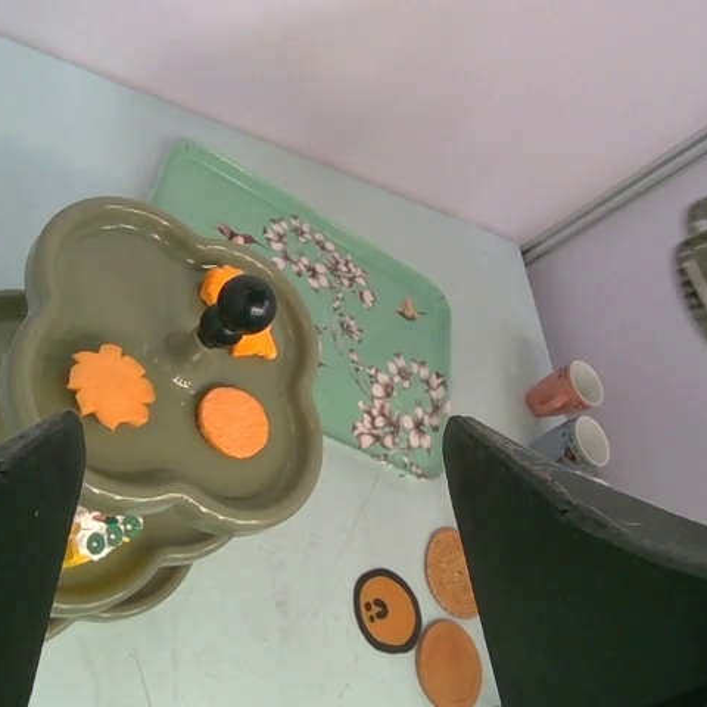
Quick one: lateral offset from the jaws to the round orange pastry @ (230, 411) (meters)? Left: 0.018m.
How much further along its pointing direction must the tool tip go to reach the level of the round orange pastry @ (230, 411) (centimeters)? Roughly 11.8cm.
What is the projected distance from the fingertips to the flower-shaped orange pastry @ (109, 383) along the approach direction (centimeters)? Roughly 10.4cm.
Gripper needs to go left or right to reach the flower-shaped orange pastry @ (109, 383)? Left.
